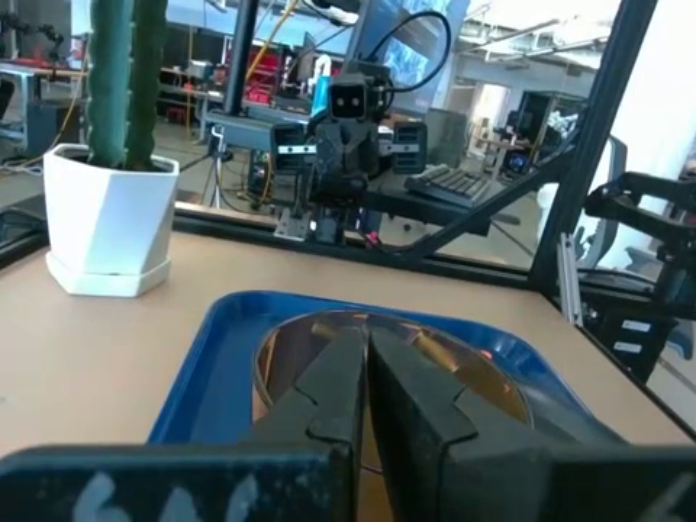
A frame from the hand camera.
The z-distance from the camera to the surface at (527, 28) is 4954 mm.
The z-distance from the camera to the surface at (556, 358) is 591 mm.
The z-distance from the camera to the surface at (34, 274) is 517 mm.
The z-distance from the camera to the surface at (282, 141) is 582 mm.
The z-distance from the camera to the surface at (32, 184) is 3734 mm.
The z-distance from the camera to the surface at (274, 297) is 534 mm.
